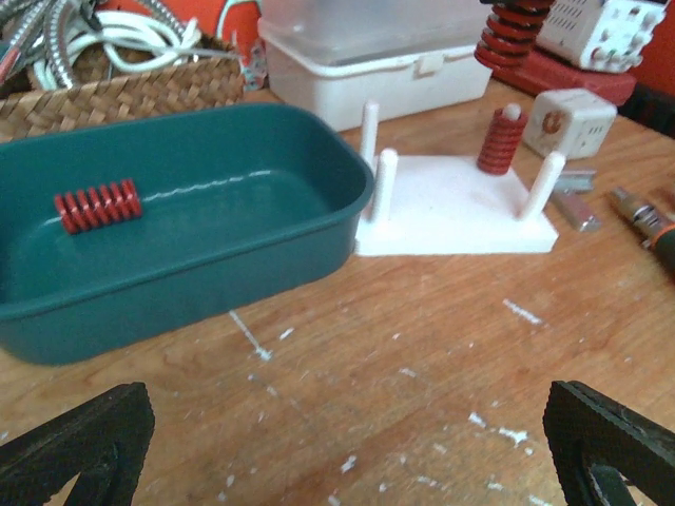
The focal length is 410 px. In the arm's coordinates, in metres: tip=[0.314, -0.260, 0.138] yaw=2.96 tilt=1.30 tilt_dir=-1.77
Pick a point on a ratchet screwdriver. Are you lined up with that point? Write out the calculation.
Ratchet screwdriver: at (652, 224)
Where the gripper would land, going straight down: below the image
Offset right in the image ~ 0.253 m
Offset up in the image ~ 0.220 m
Image right, in the arm's axes = (cos(yaw), sin(yaw)) = (cos(2.96), sin(2.96)) = (-0.984, 0.181)
Image up, in the arm's axes = (-sin(yaw), cos(yaw)) = (-0.181, -0.984)
Move = offset right * image right + offset up * image up = 0.253 * (-0.984, 0.181) + 0.220 * (-0.181, -0.984) = (-0.289, -0.171) m
Goal = tip + move = (0.314, -0.260) + (-0.289, -0.171) = (0.025, -0.431) m
Distance to move = sqrt((-0.289)**2 + (-0.171)**2) = 0.336 m
Lined up (within 0.02 m)? 0.336 >= 0.02, so no
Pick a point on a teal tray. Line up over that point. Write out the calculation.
Teal tray: at (254, 194)
Where the gripper would land, going straight down: below the image
Offset right in the image ~ -0.073 m
Offset up in the image ~ 0.247 m
Image right, in the arm's axes = (cos(yaw), sin(yaw)) = (cos(2.96), sin(2.96)) = (-0.984, 0.181)
Image up, in the arm's axes = (-sin(yaw), cos(yaw)) = (-0.181, -0.984)
Move = offset right * image right + offset up * image up = -0.073 * (-0.984, 0.181) + 0.247 * (-0.181, -0.984) = (0.027, -0.256) m
Goal = tip + move = (0.314, -0.260) + (0.027, -0.256) = (0.341, -0.516) m
Distance to move = sqrt(0.027**2 + (-0.256)**2) = 0.257 m
Lined up already (within 0.02 m)? 0.257 >= 0.02, so no
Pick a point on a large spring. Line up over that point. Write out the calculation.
Large spring: at (88, 210)
Where the gripper would land, going straight down: below the image
Offset right in the image ~ -0.181 m
Offset up in the image ~ 0.189 m
Image right, in the arm's axes = (cos(yaw), sin(yaw)) = (cos(2.96), sin(2.96)) = (-0.984, 0.181)
Image up, in the arm's axes = (-sin(yaw), cos(yaw)) = (-0.181, -0.984)
Move = offset right * image right + offset up * image up = -0.181 * (-0.984, 0.181) + 0.189 * (-0.181, -0.984) = (0.144, -0.219) m
Goal = tip + move = (0.314, -0.260) + (0.144, -0.219) = (0.458, -0.479) m
Distance to move = sqrt(0.144**2 + (-0.219)**2) = 0.262 m
Lined up already (within 0.02 m)? 0.262 >= 0.02, so no
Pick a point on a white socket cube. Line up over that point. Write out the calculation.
White socket cube: at (571, 121)
Where the gripper would land, going straight down: below the image
Offset right in the image ~ 0.216 m
Offset up in the image ~ 0.333 m
Image right, in the arm's axes = (cos(yaw), sin(yaw)) = (cos(2.96), sin(2.96)) = (-0.984, 0.181)
Image up, in the arm's axes = (-sin(yaw), cos(yaw)) = (-0.181, -0.984)
Move = offset right * image right + offset up * image up = 0.216 * (-0.984, 0.181) + 0.333 * (-0.181, -0.984) = (-0.273, -0.289) m
Goal = tip + move = (0.314, -0.260) + (-0.273, -0.289) = (0.041, -0.549) m
Distance to move = sqrt((-0.273)**2 + (-0.289)**2) = 0.398 m
Lined up already (within 0.02 m)? 0.398 >= 0.02, so no
